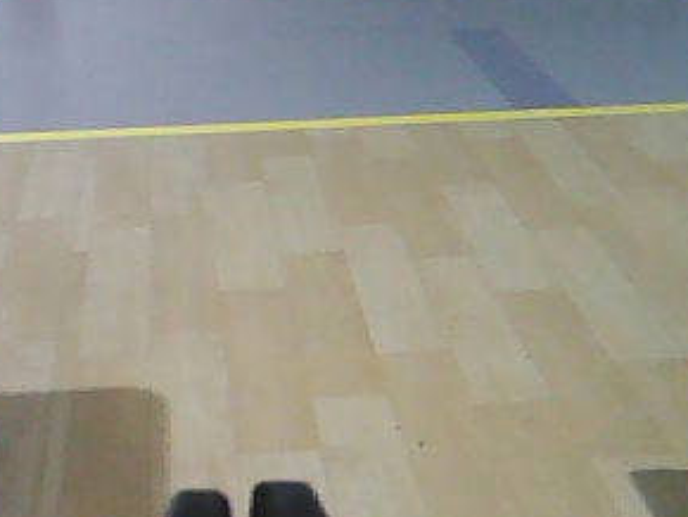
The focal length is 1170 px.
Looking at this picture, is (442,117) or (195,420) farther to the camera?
(442,117)

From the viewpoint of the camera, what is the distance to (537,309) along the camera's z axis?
207.0 centimetres

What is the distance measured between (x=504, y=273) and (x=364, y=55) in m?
1.373

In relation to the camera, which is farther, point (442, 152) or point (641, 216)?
point (442, 152)

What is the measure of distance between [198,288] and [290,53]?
1.454 m

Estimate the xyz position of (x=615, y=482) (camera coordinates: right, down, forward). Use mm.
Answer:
(368, 307, 1637)

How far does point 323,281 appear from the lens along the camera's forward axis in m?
2.146

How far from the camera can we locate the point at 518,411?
178.3cm

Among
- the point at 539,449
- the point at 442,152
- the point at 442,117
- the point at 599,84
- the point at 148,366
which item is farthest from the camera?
the point at 599,84

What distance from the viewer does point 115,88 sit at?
3.114 m

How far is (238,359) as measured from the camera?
1.899 m

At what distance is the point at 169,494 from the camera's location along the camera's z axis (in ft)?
5.187

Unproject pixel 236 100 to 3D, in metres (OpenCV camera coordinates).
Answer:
(-0.282, -0.412, 3.047)

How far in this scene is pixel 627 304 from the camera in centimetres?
209.7

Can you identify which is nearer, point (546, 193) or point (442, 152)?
point (546, 193)

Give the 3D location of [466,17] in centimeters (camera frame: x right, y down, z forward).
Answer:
(38.2, -75.9, 376.2)

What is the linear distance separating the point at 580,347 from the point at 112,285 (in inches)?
32.54

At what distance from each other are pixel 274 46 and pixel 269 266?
144.7 cm

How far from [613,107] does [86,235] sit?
142.0 cm

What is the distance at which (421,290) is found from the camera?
83.65 inches

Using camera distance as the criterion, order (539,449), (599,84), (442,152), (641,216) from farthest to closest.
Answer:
(599,84) > (442,152) > (641,216) > (539,449)

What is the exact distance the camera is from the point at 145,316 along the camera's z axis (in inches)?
79.31

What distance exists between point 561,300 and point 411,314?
270mm
